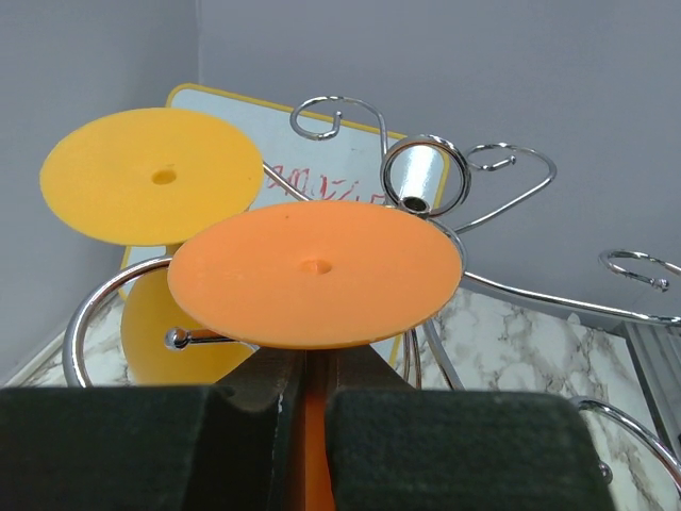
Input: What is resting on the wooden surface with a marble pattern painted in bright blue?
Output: The marble-patterned surface is white and grey, not blue.
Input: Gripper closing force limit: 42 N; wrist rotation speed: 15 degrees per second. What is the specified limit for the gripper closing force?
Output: The gripper closing force limit is 42 N.
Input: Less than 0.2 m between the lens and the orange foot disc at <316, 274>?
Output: yes
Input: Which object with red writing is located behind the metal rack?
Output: A whiteboard with a yellow edge.
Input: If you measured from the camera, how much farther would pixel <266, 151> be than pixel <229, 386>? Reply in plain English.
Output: Pixel <266, 151> is 0.417 m farther back.
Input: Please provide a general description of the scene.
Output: Dark gripper jaws in the foreground hold an orange item topped by a flat disc, with similar yellow discs to the left. Behind them stands a chrome wire rack with curled arms on a white and grey marble-patterned surface. A whiteboard with a yellow edge and red writing leans near plain grey walls.
